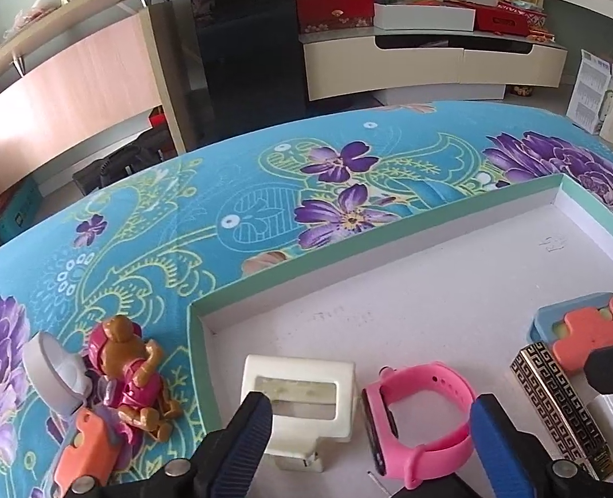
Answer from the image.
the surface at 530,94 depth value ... 150.4 cm
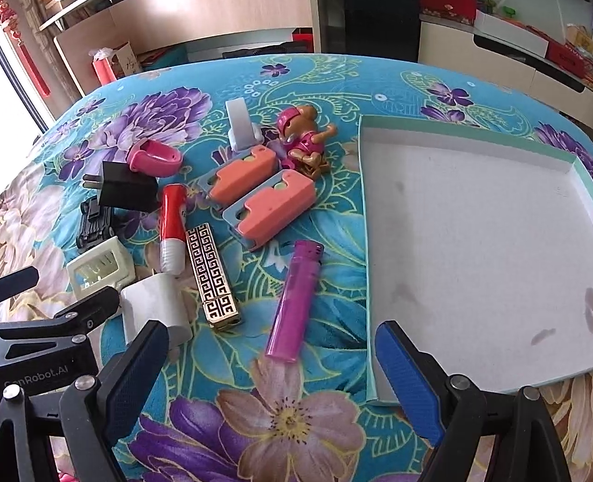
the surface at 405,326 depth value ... 16.3 cm
